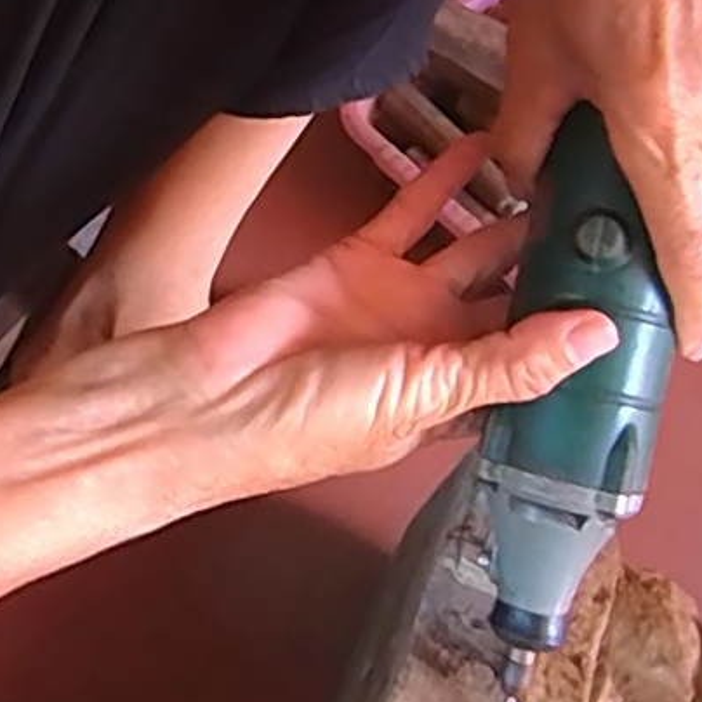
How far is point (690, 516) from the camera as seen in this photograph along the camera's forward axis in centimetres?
60.2

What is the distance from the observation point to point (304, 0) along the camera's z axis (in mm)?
372

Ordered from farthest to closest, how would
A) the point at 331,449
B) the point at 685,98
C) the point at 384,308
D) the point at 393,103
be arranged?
1. the point at 393,103
2. the point at 384,308
3. the point at 331,449
4. the point at 685,98

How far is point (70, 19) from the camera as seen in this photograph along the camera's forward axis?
35.6 cm

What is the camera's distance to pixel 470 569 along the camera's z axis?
359 millimetres

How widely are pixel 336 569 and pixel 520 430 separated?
292 millimetres

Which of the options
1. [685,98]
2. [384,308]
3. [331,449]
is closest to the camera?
[685,98]

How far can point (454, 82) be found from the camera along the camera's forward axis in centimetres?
59.2

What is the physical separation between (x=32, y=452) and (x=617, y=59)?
0.194 meters

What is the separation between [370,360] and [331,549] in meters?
0.307

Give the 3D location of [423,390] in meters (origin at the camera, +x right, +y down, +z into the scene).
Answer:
(0.021, 0.011, 0.290)

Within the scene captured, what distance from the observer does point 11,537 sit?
27.7cm

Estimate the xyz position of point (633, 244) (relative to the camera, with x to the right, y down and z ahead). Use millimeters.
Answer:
(83, -32, 293)

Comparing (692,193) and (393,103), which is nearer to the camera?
(692,193)

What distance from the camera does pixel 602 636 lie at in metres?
0.364

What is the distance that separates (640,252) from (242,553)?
0.353 m

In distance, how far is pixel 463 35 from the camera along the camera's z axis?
56.8 centimetres

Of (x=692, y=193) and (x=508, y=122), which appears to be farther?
(x=508, y=122)

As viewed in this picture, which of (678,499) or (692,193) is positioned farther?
(678,499)

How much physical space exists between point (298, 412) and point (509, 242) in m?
0.103

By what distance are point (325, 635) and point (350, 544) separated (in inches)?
1.96

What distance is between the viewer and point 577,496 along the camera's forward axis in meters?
0.298

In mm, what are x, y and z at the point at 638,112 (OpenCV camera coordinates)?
(78, -65, 267)
